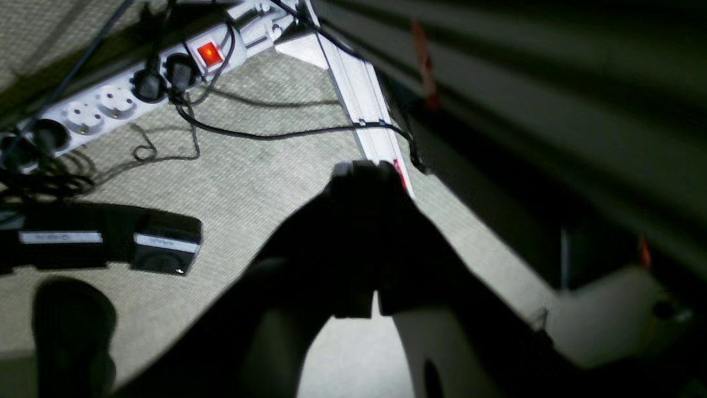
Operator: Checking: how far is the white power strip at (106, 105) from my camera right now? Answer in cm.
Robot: 44.4 cm
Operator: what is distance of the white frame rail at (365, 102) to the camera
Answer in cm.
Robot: 58.7 cm
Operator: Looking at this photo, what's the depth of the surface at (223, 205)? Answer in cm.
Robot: 67.4 cm
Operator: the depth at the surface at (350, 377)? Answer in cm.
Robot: 108.2 cm
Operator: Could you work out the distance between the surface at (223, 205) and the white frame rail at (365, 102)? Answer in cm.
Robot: 33.0 cm
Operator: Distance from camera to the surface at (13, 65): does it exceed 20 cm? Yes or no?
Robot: Yes
